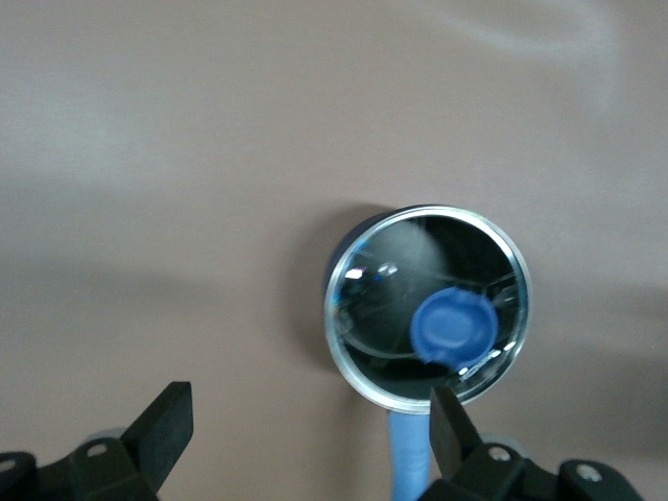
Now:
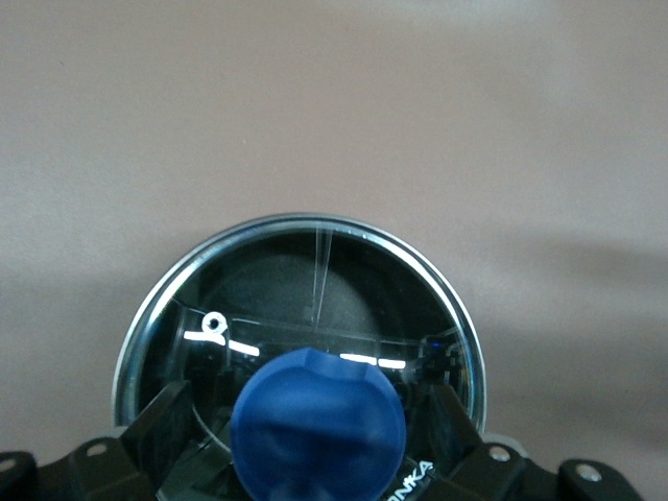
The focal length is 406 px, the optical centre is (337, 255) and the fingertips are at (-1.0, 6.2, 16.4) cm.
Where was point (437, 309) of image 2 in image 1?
[504, 266]
